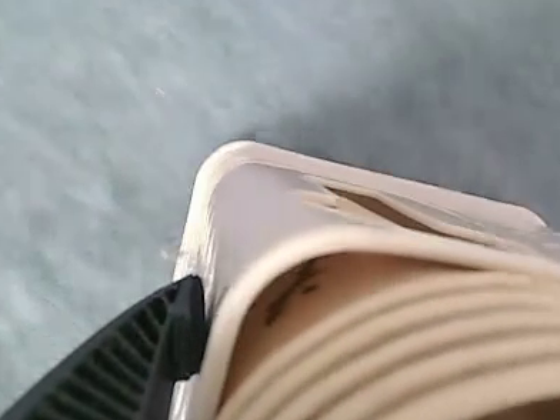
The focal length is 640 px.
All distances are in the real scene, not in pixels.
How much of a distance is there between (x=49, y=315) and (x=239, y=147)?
0.340 ft

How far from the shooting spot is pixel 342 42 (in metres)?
0.253

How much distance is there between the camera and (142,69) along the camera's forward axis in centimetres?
25.2

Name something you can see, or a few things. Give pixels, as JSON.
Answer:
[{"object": "tan perforated box-shaped basket", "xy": [270, 179]}]

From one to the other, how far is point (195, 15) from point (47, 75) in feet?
0.204

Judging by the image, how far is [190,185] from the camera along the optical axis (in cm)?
25.8

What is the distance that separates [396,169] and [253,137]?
59mm

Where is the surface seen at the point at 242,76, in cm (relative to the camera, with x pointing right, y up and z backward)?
(-1.5, 5.3, -25.4)

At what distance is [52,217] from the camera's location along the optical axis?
25.8cm

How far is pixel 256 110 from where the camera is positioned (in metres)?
0.255

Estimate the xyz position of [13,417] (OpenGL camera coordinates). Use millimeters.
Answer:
(-36, -28, -87)

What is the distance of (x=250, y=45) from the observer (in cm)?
25.2

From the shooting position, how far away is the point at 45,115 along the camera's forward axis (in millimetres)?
253

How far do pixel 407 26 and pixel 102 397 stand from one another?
20.2 centimetres

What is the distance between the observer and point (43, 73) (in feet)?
0.823
